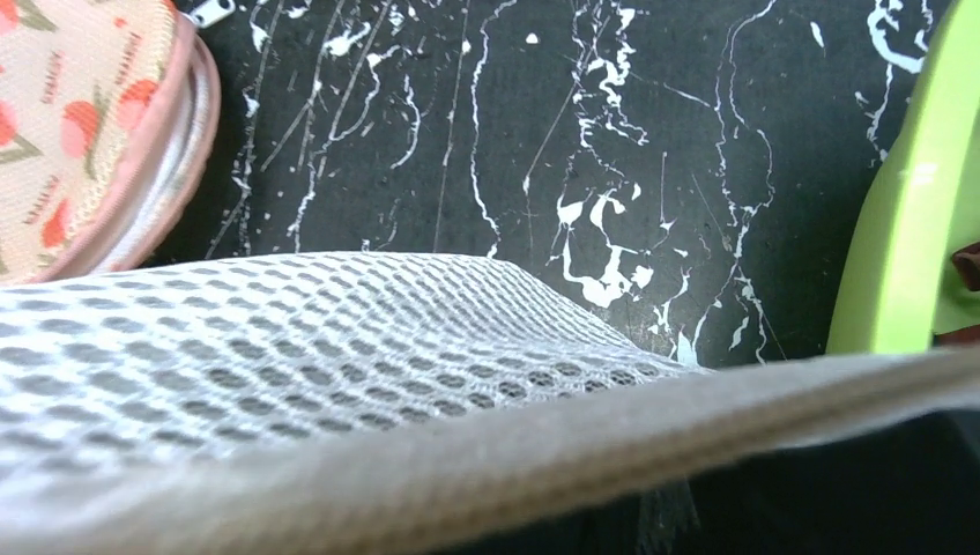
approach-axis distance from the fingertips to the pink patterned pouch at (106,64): 11.2 centimeters.
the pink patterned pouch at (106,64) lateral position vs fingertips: Left by 14.2 centimeters.
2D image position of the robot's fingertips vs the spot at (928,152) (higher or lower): Lower.
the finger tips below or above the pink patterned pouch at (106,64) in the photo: Below.
